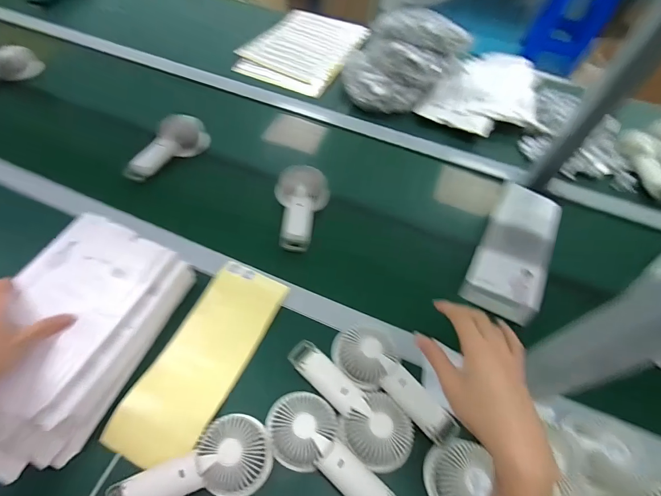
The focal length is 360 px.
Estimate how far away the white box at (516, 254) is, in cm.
60.0
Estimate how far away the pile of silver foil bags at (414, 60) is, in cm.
80.0
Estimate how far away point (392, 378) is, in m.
0.467
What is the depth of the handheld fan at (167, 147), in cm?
71.8
